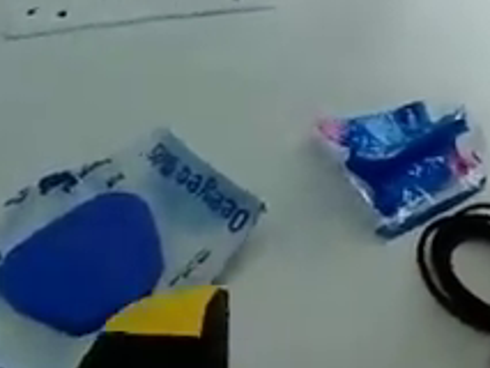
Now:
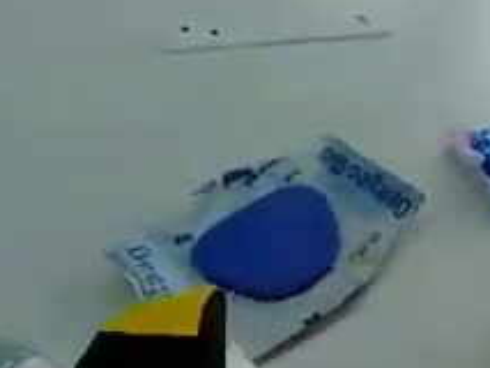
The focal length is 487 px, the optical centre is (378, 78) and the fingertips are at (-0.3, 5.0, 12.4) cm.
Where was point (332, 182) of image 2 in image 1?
[159, 188]
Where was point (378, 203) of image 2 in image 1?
[211, 214]
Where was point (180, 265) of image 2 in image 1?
out of view
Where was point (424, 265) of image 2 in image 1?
[270, 285]
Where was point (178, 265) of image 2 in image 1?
out of view
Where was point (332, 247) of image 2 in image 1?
[152, 267]
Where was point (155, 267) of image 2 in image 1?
out of view
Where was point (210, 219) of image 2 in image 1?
[21, 234]
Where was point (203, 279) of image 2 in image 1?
[9, 305]
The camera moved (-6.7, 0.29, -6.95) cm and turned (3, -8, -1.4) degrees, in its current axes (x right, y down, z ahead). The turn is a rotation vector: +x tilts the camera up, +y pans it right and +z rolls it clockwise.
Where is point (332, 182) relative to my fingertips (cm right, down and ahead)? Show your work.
In image 1: (159, 188)
Lens distortion: too large to triangulate
Depth by eye ≈ 37.4 cm
Right of the camera = (x − centre x) × depth ÷ focal length = (332 − 378) × 37.4 ÷ 487 = -3.5 cm
Down from the camera = (y − centre y) × depth ÷ focal length = (182 − 78) × 37.4 ÷ 487 = 8.0 cm
Offset = (right, down, depth) − fingertips = (-3.5, 8.0, 37.4) − (-0.3, 5.0, 12.4) = (-3.2, 3.0, 25.0) cm
Would the fingertips close on that exact spot? no
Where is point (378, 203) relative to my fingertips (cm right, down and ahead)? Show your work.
In image 1: (211, 214)
Lens distortion: too large to triangulate
Depth by eye ≈ 36.3 cm
Right of the camera ≈ 0.0 cm
Down from the camera ≈ 9.5 cm
Offset = (right, down, depth) − fingertips = (0.0, 9.5, 36.3) − (-0.3, 5.0, 12.4) = (0.3, 4.5, 23.9) cm
Would the fingertips close on that exact spot? no
